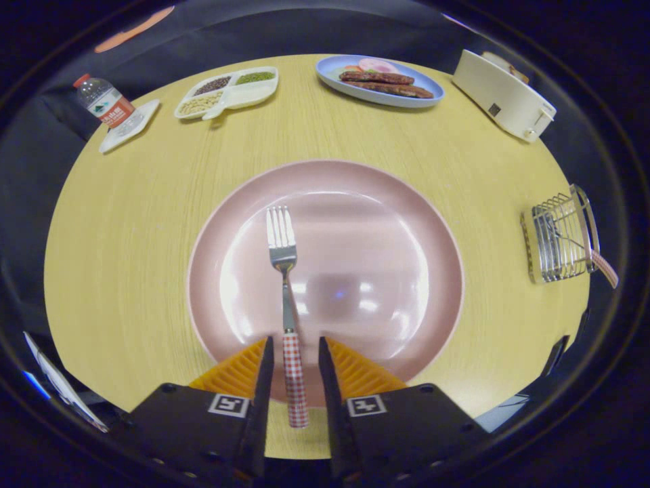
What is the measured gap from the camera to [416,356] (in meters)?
0.13

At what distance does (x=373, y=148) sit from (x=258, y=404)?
0.25 metres

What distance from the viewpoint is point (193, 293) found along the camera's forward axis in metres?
0.13

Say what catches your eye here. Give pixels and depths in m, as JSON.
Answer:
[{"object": "fork", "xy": [285, 285], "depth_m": 0.155}]

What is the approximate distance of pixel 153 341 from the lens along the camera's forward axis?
0.460 ft

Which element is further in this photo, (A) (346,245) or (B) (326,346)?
(A) (346,245)

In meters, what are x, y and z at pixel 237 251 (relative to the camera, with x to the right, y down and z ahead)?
(-0.067, 0.007, 0.159)

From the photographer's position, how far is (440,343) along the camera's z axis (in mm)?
130

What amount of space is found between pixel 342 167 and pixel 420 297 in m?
0.13

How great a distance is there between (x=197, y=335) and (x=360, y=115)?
30.3 centimetres

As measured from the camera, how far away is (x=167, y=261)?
0.16 meters

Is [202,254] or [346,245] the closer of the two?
[202,254]

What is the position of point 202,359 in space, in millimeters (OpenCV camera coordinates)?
(-104, 116, 141)

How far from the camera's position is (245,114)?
219 mm

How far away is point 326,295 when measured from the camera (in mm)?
157

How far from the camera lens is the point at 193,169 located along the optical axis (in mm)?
192

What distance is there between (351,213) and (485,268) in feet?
0.50

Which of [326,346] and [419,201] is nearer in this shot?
[326,346]
